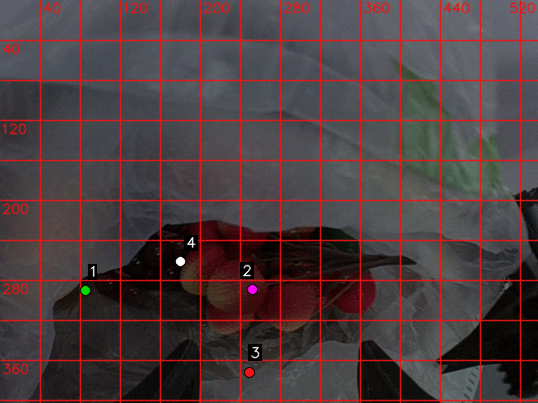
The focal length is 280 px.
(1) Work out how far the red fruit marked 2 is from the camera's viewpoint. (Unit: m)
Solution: around 0.17 m
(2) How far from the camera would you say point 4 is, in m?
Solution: around 0.19 m
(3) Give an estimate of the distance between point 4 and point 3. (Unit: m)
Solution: around 0.11 m
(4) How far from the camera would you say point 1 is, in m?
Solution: around 0.19 m
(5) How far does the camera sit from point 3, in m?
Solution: around 0.21 m
